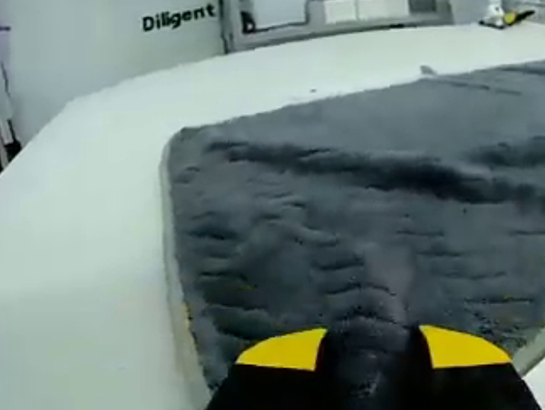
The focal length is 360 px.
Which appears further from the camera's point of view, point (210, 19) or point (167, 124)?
point (210, 19)

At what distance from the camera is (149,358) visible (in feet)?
0.459

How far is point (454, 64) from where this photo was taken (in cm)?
48.6

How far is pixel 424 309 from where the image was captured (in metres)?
0.126

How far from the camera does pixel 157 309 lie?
165 mm

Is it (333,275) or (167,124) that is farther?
(167,124)

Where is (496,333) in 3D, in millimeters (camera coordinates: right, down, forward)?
(79, 50, 107)

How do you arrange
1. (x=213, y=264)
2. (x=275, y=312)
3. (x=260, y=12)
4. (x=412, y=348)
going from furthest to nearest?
(x=260, y=12), (x=213, y=264), (x=275, y=312), (x=412, y=348)

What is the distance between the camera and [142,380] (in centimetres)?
13.1

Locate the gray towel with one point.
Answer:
(431, 176)

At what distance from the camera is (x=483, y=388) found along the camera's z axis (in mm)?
67

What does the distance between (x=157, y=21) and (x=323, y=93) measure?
2.344 meters

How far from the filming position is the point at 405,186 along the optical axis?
199mm

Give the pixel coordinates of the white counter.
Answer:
[26,277]

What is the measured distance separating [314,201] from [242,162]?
84 mm

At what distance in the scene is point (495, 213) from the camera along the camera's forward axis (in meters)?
0.161

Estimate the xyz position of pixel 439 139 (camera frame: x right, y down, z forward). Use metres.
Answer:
(0.123, -0.049, 0.242)

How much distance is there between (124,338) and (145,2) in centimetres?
262.6

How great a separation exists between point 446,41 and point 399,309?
2.664 feet
